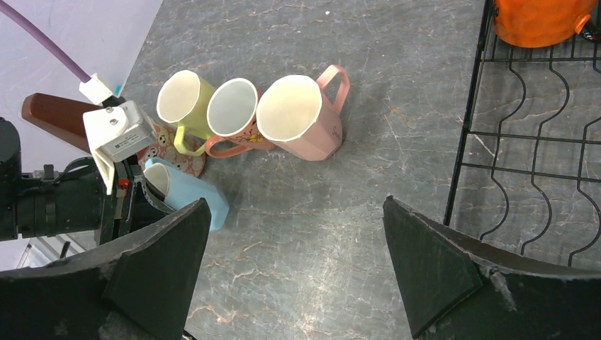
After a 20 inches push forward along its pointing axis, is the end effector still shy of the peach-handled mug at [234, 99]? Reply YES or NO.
NO
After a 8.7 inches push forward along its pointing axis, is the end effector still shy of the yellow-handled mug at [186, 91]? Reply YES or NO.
YES
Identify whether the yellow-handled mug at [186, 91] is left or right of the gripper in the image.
left
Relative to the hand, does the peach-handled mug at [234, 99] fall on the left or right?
left
